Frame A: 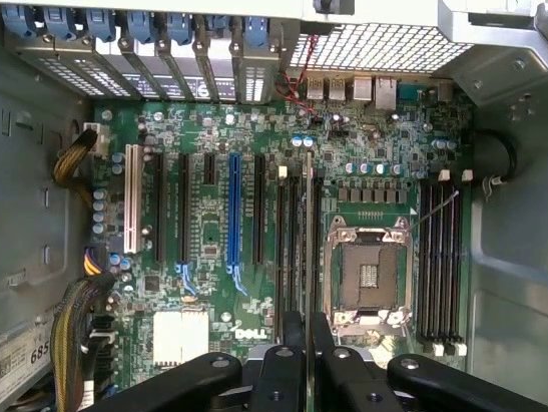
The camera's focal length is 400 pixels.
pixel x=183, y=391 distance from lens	8.7 centimeters
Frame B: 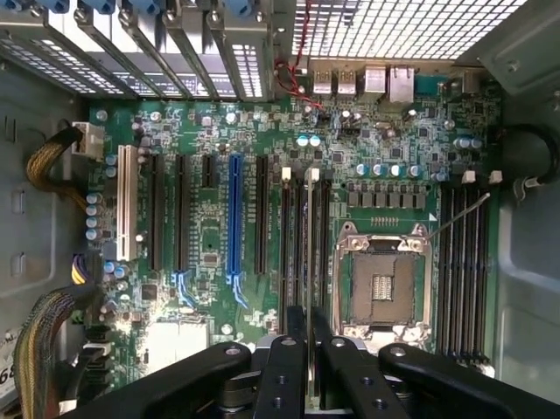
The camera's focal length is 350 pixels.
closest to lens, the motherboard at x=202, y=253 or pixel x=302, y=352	Pixel x=302, y=352
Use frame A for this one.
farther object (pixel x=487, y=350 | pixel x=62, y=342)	Pixel x=487, y=350
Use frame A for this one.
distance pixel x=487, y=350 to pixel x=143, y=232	29.5 centimeters
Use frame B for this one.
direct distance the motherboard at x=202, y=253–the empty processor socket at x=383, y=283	14.2 centimeters
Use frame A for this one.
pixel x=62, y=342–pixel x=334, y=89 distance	26.4 centimeters
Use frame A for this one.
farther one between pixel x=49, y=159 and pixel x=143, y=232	Pixel x=143, y=232
